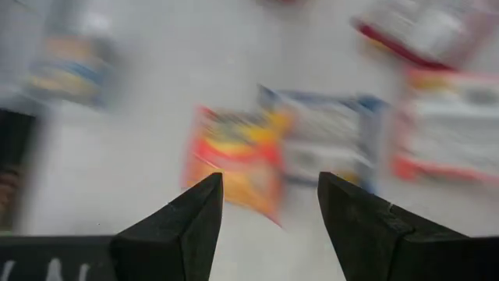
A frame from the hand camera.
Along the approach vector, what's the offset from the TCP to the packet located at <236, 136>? Close to 16.5 centimetres.
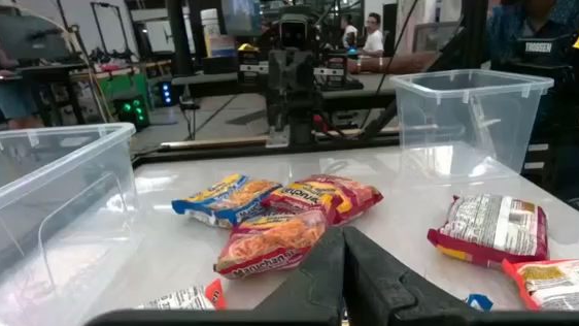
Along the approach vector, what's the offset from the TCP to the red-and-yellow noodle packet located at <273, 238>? Close to 18.9 centimetres.
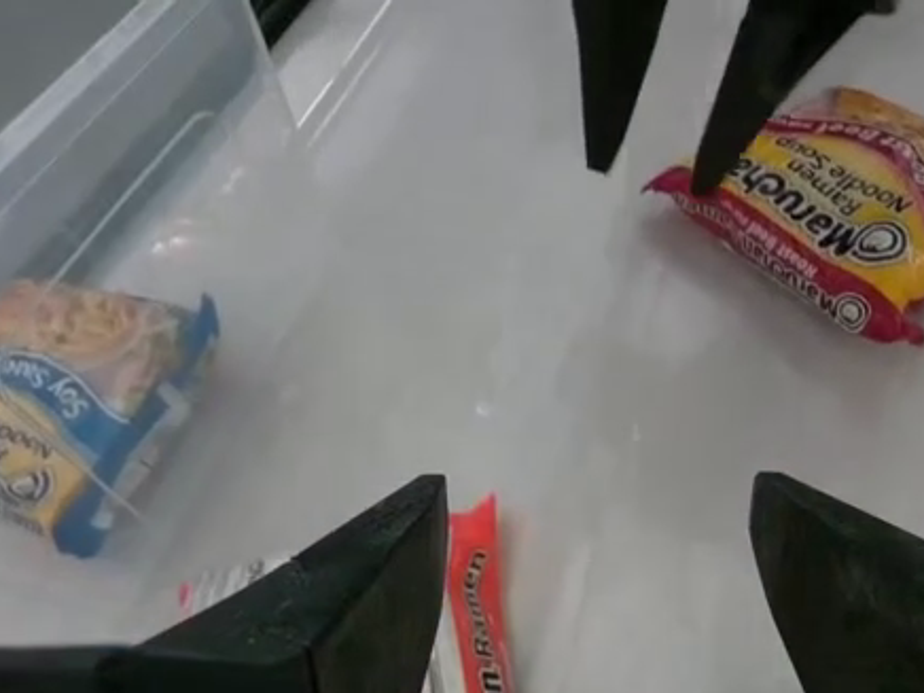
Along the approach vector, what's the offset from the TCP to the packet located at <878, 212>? Close to 17.5 centimetres.
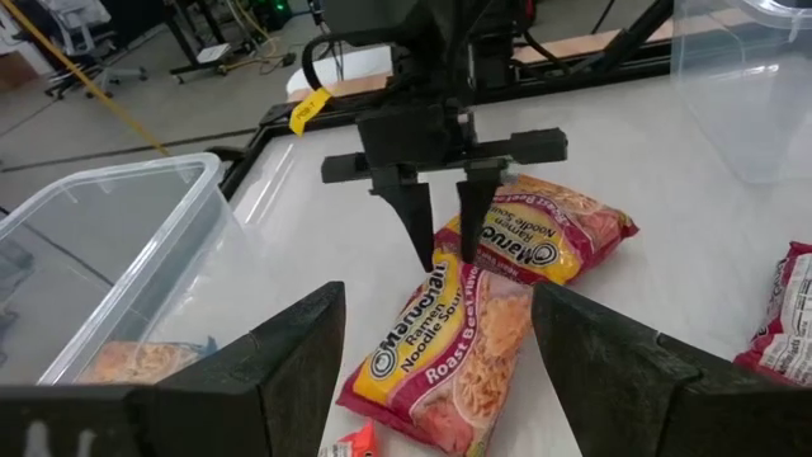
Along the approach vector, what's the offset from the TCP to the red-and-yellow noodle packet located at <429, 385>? Close to 10.3 centimetres.
